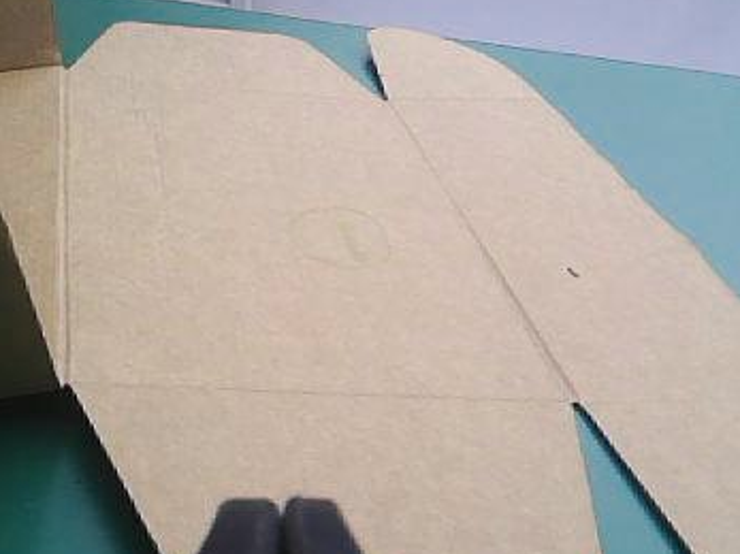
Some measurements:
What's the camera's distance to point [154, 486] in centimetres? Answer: 31.8cm
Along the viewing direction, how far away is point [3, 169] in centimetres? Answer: 45.5cm
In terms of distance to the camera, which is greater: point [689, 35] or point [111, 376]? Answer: point [689, 35]
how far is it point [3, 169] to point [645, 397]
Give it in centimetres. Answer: 28.3cm
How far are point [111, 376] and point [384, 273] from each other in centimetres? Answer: 13.4cm
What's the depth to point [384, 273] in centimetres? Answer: 44.7cm
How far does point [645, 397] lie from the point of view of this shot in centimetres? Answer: 39.8cm
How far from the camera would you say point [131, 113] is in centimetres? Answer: 54.8cm
